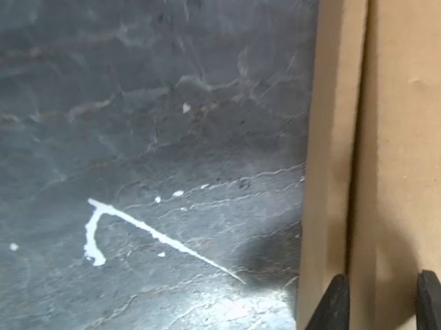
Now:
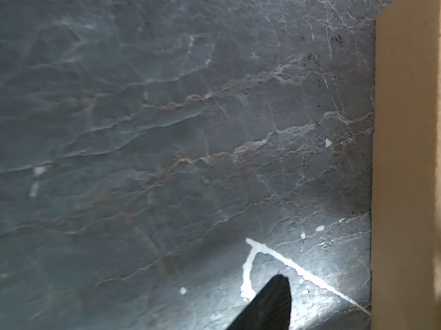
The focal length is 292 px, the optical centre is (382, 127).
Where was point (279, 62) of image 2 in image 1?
[122, 22]
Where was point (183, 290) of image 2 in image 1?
[13, 246]
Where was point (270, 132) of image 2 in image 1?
[114, 94]
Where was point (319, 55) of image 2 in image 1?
[173, 17]
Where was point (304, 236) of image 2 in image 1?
[159, 200]
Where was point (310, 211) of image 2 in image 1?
[165, 175]
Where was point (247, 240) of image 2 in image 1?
[89, 200]
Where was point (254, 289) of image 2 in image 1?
[100, 249]
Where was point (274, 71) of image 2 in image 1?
[117, 31]
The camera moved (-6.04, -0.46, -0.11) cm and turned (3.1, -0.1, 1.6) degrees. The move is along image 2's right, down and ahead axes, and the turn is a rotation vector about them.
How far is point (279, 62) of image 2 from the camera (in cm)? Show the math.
Same point in image 1: (122, 22)
Lens distortion: small, but non-square pixels can throw off triangulation
Estimated depth: about 11.6 cm
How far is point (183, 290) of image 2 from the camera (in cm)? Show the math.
Same point in image 1: (13, 246)
Lens distortion: small, but non-square pixels can throw off triangulation
Estimated depth: about 10.4 cm
